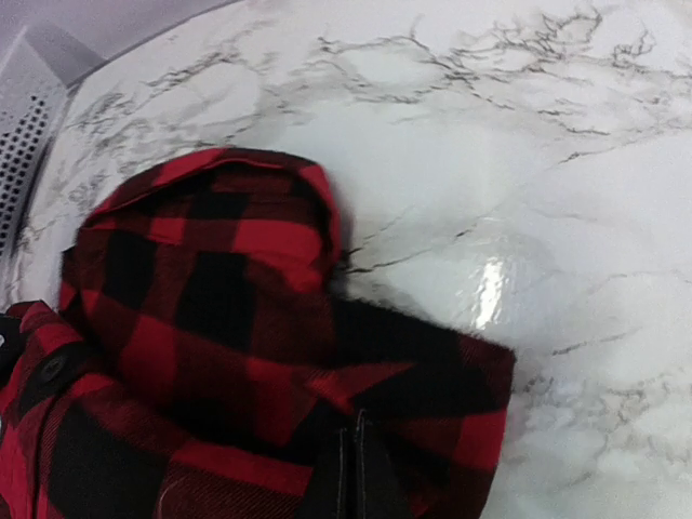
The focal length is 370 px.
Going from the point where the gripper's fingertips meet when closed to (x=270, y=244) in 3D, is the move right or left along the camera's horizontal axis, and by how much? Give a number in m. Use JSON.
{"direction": "left", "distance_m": 0.027}

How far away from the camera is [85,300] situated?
0.180m

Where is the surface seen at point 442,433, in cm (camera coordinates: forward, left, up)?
(10.2, -3.2, -5.3)

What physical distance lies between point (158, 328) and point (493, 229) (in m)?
0.144

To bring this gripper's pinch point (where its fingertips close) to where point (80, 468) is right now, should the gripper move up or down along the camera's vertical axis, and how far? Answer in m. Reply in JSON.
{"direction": "down", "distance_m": 0.020}

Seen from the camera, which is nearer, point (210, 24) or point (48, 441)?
point (48, 441)

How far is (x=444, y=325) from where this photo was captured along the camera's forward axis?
12.2cm

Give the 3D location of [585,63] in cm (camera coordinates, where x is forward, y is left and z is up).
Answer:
(11.9, -10.5, 8.2)

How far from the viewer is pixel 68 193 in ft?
0.898

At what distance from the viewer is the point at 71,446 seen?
0.315ft

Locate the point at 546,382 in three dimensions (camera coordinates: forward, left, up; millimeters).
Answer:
(103, -68, -40)

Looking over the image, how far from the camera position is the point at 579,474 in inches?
3.52

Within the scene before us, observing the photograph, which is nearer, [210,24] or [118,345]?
[118,345]

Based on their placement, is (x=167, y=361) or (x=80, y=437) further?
(x=167, y=361)

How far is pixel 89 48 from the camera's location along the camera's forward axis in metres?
0.333

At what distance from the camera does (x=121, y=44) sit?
0.329 metres

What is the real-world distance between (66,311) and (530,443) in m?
0.252

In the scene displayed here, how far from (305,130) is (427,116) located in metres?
0.058

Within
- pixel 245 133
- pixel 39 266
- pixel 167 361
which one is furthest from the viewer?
pixel 39 266

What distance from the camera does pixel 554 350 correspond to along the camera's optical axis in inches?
4.10

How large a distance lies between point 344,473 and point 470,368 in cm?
5.6

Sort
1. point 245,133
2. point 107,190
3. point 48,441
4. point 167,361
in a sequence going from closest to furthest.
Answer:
point 48,441 < point 167,361 < point 245,133 < point 107,190

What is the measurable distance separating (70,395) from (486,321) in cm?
15.6

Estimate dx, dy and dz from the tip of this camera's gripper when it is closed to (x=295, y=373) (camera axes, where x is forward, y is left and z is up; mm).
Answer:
(33, 16, 11)

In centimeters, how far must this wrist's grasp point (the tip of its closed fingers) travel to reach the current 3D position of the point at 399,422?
2.2

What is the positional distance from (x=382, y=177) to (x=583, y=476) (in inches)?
5.24

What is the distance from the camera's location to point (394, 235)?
0.137 metres
